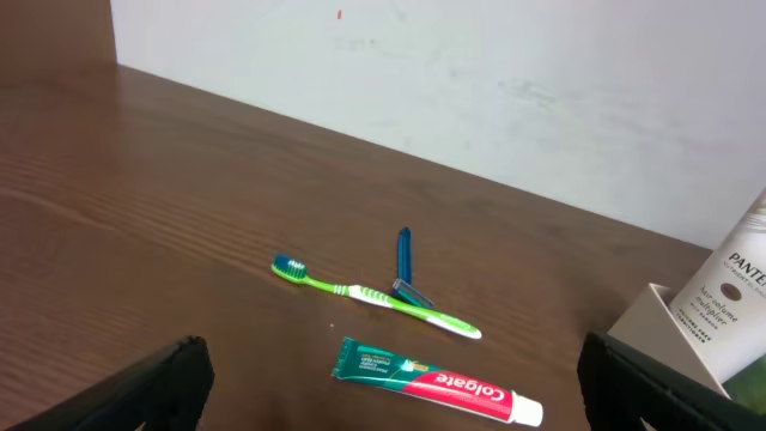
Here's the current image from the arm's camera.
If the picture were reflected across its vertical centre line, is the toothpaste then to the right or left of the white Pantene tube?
Right.
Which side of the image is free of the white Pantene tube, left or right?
Left.
